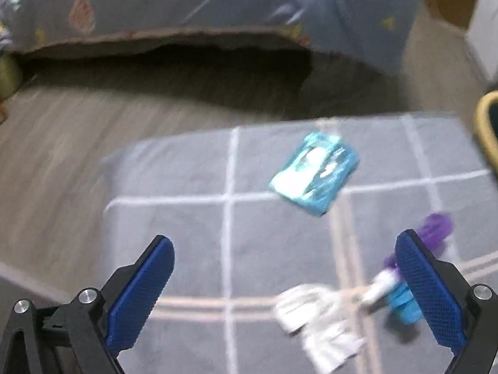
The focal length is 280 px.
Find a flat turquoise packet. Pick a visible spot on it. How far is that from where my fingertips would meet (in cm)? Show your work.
Where the fingertips would meet: at (285, 230), depth ≈ 13.1 cm
Flat turquoise packet: at (314, 171), depth ≈ 31.8 cm
Forward = object depth - fingertip depth = 31.8 - 13.1 = 18.7 cm
Right of the fingertips ≈ 3.4 cm
Down from the fingertips ≈ -2.0 cm
Total distance = sqrt(forward^2 + right^2 + down^2) = sqrt(18.7^2 + 3.4^2 + (-2.0)^2) = 19.1 cm
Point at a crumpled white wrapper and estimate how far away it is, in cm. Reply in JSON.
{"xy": [322, 325], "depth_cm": 21.5}
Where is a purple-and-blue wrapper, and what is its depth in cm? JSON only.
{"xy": [438, 229], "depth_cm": 24.8}
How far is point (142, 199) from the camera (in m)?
0.298
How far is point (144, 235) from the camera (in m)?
0.272
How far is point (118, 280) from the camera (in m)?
0.073
